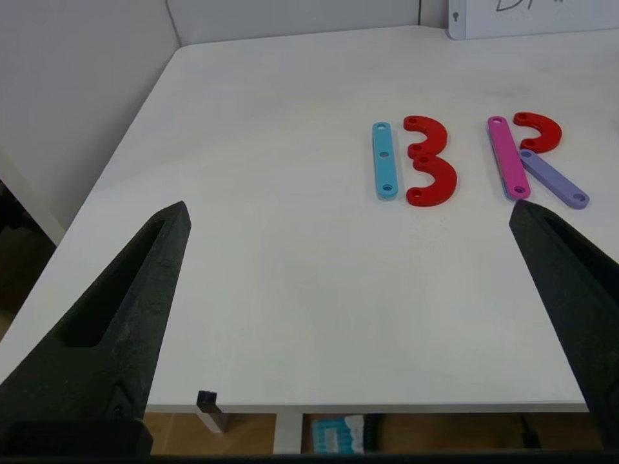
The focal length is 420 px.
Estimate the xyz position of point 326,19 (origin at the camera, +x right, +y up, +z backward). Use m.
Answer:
(0.028, 0.342, -0.665)

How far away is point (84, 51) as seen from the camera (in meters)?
0.504

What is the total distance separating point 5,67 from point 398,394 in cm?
45.8

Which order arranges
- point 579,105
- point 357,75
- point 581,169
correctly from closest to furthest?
point 581,169 → point 579,105 → point 357,75

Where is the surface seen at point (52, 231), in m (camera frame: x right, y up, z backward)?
(-0.291, 0.000, -0.477)

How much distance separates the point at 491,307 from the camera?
307mm

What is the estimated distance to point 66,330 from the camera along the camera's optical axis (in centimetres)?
8.1

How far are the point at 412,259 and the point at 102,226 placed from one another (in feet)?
1.010

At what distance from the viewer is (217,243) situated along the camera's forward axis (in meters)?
0.388

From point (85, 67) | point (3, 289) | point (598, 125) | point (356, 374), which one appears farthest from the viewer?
point (3, 289)

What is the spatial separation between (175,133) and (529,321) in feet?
1.457

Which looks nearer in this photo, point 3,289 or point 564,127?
point 564,127

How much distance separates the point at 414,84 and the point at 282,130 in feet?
0.602

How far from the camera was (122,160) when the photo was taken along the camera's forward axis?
19.79 inches

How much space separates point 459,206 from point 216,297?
0.230 metres

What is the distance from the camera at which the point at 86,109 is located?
1.665 ft

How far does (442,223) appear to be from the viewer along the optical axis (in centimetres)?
36.8

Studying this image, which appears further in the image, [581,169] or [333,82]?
[333,82]

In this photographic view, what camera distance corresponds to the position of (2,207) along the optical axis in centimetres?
155.9

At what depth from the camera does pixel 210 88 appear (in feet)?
1.960

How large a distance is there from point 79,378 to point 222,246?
1.035 ft

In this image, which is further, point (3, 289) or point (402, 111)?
point (3, 289)

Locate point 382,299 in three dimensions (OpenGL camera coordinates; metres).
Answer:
(0.057, -0.053, -0.324)
